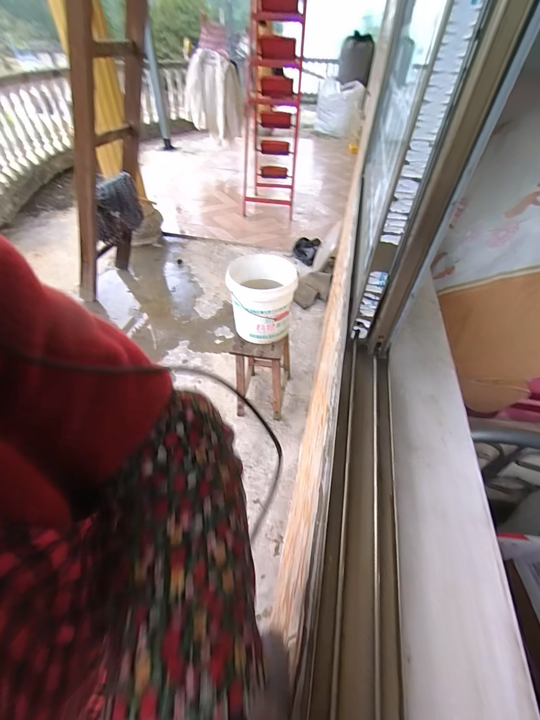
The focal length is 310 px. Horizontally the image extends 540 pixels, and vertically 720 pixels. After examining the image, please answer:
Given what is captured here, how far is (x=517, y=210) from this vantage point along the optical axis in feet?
2.765

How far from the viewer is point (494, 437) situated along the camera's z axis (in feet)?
2.203

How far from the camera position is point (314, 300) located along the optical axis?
235.7cm

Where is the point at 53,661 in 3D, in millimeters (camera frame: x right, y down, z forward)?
(-107, 150, 154)

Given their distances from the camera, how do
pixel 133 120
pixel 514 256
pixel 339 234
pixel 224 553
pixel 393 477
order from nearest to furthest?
1. pixel 224 553
2. pixel 393 477
3. pixel 514 256
4. pixel 133 120
5. pixel 339 234

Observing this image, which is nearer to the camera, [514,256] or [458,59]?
[458,59]

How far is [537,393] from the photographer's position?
715mm

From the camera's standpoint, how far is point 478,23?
0.233 m

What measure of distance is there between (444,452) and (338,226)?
2593 millimetres

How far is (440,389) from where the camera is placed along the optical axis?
440 millimetres

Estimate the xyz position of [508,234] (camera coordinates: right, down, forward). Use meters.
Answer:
(0.610, -0.322, 0.790)

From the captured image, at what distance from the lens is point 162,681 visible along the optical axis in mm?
154

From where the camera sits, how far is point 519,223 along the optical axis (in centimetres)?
77.5

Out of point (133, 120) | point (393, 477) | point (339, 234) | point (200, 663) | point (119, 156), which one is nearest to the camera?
point (200, 663)

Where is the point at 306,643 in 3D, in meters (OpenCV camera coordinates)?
(0.030, 0.235, 0.256)

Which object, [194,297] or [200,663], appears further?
[194,297]

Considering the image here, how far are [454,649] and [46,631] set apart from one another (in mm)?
294

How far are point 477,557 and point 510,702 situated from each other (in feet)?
0.312

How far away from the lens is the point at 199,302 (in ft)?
7.699

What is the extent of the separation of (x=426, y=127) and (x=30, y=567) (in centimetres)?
42.6

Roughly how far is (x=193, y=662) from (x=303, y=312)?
2.243m

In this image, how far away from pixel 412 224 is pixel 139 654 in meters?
0.421

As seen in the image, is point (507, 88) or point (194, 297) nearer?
point (507, 88)
